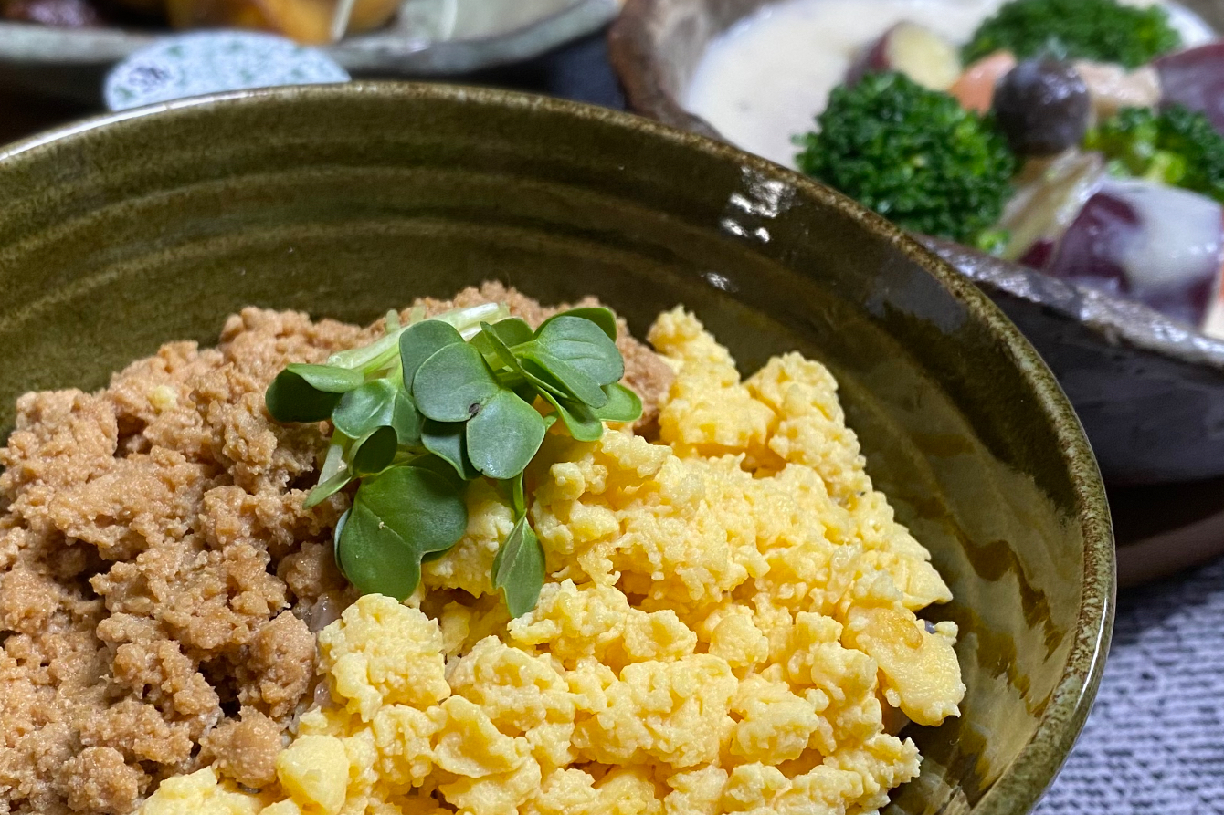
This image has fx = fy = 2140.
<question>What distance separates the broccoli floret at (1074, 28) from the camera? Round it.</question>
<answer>16 inches.</answer>
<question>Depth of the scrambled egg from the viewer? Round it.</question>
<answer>10 inches.</answer>
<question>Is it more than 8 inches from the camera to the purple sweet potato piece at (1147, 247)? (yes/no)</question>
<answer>Yes.</answer>
